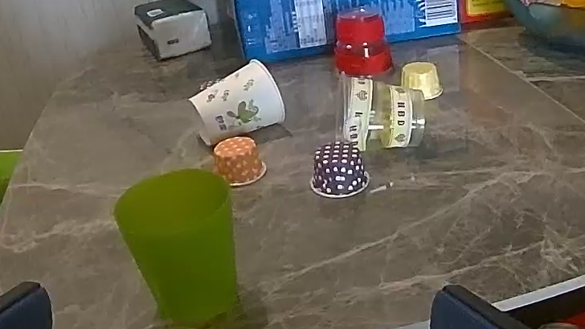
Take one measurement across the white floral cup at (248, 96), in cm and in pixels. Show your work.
True span ≈ 7.8 cm
Endpoints: (199, 114), (278, 87)
Apparent span = √((278 − 199)² + (114 − 87)²) = 83 px
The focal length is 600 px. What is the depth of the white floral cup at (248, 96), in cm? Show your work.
Depth = focal length × true span ÷ apparent span = 600 × 7.8 ÷ 83 = 56.4 cm
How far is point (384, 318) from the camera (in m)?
0.342
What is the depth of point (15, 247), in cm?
47.5
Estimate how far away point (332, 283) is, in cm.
37.8
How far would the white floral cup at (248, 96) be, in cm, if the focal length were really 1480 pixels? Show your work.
Depth = focal length × true span ÷ apparent span = 1480 × 7.8 ÷ 83 = 139.1 cm
